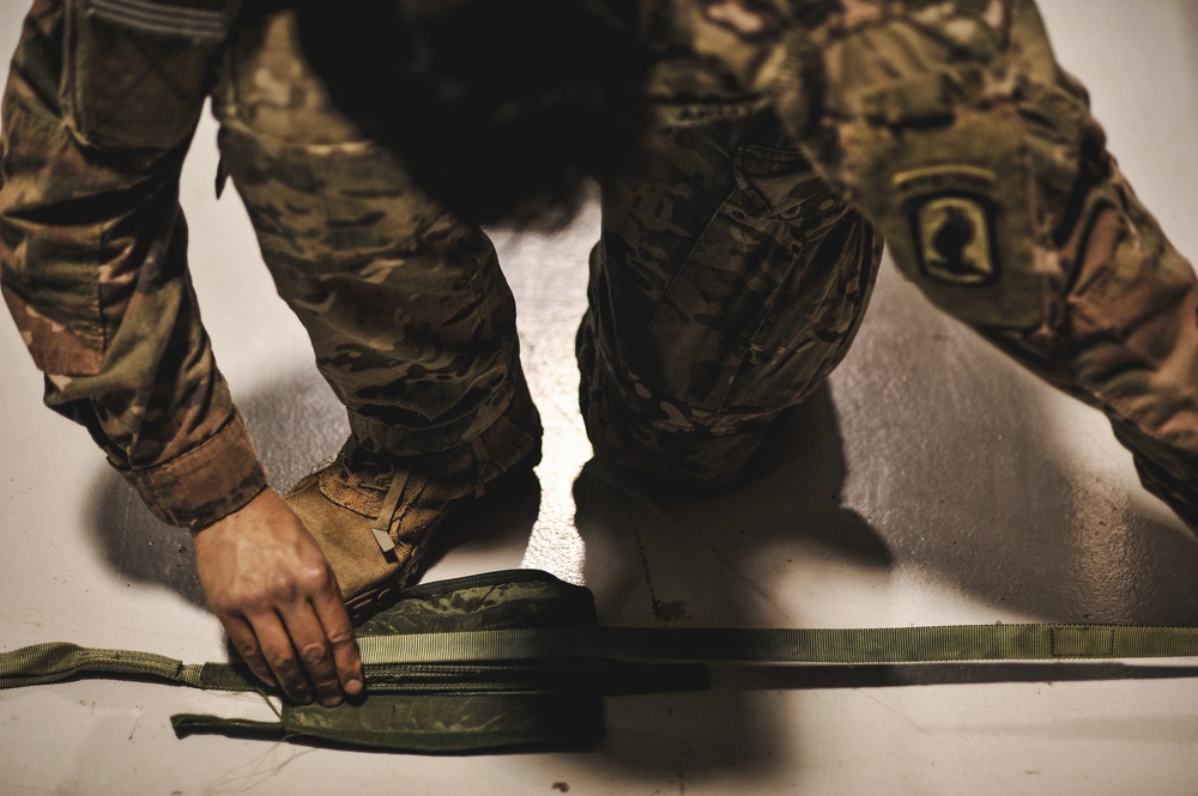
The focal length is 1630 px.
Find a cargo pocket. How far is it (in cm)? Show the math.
Position in the image: (744, 289)
Edges: (691, 408), (802, 155)
Size in pixels = √((802 - 691)² + (408 - 155)²) = 276 px
Real size ≈ 18.0 cm
Depth = focal length · real size / size in pixels = 1630 · 18.0 / 276 = 106.3 cm
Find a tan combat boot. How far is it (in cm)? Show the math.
Position in the image: (405, 502)
Edges: (324, 550), (539, 420)
Size in pixels = √((539 - 324)² + (550 - 420)²) = 251 px
Real size ≈ 18.0 cm
Depth = focal length · real size / size in pixels = 1630 · 18.0 / 251 = 116.9 cm
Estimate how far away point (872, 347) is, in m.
1.321
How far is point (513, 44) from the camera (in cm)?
83.9
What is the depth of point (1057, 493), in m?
1.233
